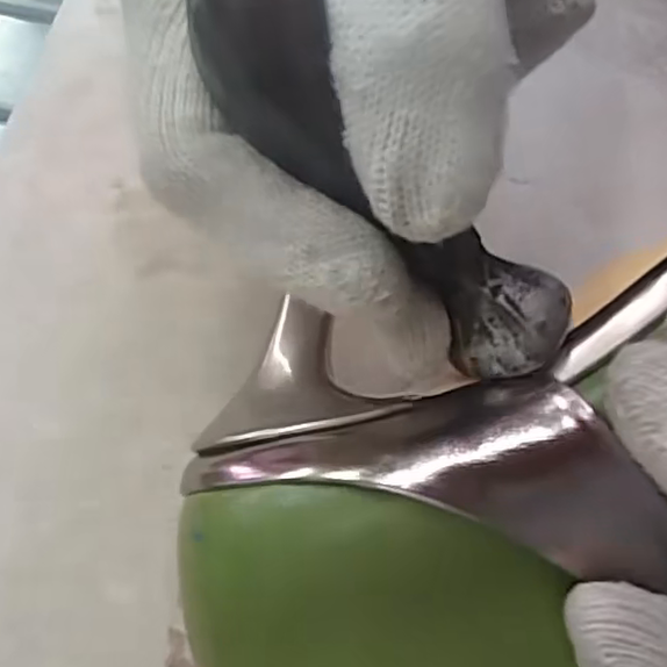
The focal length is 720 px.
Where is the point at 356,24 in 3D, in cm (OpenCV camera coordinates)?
(0.4, -5.0, 11.2)

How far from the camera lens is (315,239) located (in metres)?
0.135

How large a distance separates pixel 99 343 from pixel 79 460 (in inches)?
1.34

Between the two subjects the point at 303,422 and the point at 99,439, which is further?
the point at 99,439

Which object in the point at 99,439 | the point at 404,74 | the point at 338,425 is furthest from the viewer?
the point at 99,439

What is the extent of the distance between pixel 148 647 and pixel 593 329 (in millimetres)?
131

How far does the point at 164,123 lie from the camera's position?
0.133 metres

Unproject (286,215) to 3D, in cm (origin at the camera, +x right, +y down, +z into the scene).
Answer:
(-0.9, -2.3, 13.4)

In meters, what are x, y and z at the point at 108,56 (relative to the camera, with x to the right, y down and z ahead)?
(-0.084, -0.104, 0.252)

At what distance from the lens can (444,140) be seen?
0.379 ft

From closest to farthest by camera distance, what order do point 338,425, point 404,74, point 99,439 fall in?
point 404,74 → point 338,425 → point 99,439

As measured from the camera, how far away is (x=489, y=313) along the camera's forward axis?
156mm

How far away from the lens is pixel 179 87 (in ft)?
0.434

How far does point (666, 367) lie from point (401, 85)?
7.5 centimetres

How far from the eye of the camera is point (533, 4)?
0.148m

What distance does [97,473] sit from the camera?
0.195m

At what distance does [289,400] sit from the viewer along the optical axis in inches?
6.55

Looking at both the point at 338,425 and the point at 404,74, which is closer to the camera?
the point at 404,74

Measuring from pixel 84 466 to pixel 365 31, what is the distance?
139 mm

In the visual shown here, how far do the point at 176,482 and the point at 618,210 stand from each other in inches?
6.90

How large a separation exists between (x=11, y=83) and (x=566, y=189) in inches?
9.49

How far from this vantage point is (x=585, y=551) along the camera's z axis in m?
0.157
